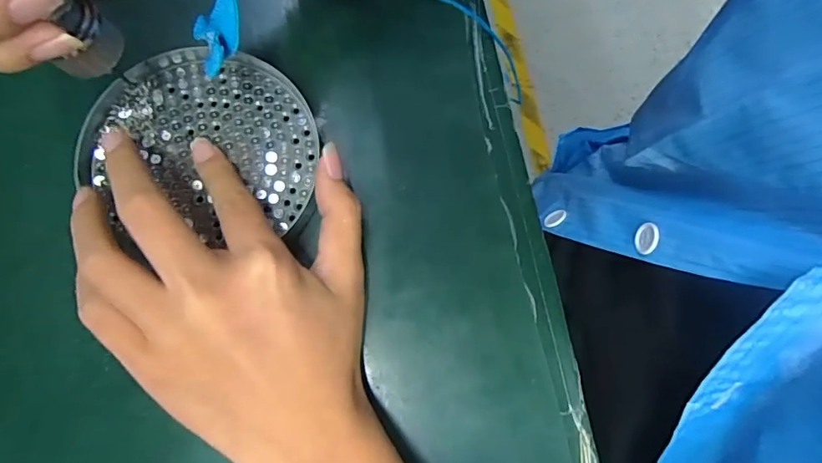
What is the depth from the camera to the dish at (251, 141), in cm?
23.6
